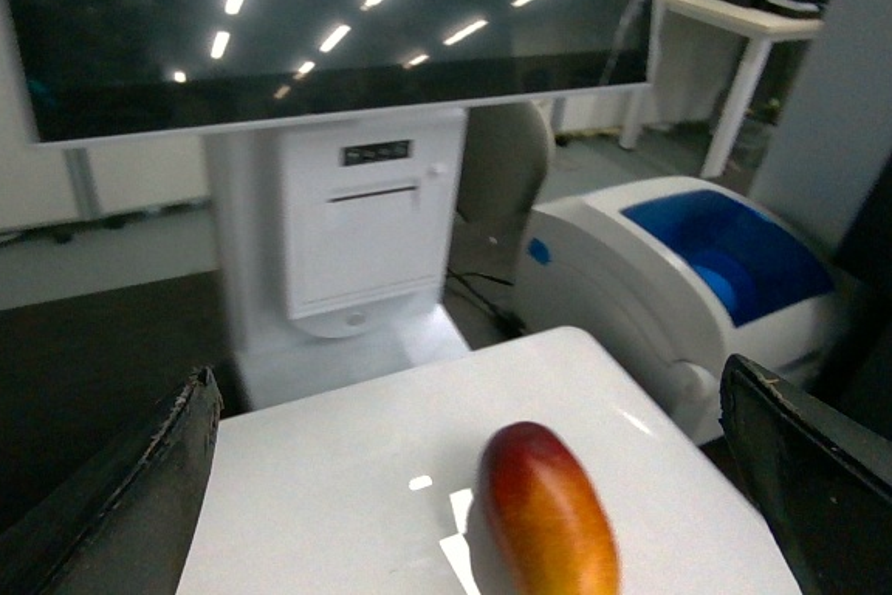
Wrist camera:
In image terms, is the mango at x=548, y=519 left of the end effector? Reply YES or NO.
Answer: NO.
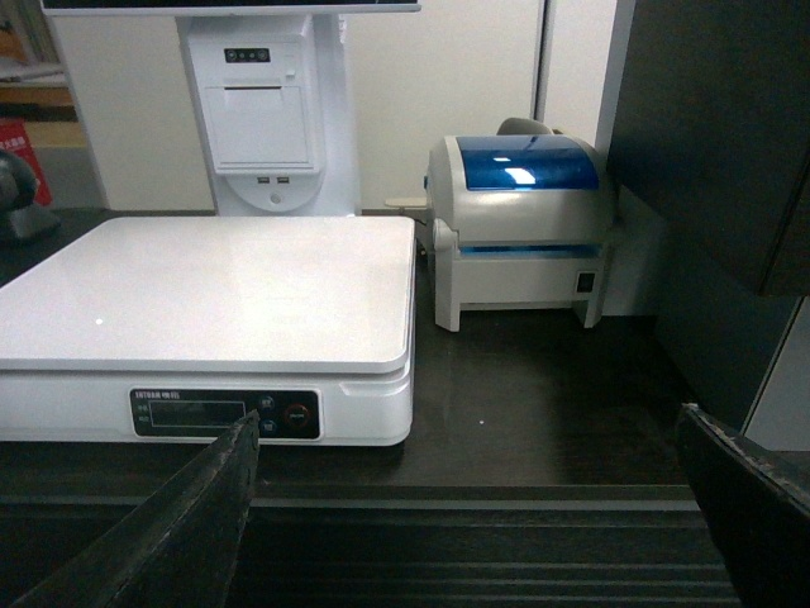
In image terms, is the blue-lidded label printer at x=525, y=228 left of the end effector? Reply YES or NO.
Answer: NO.
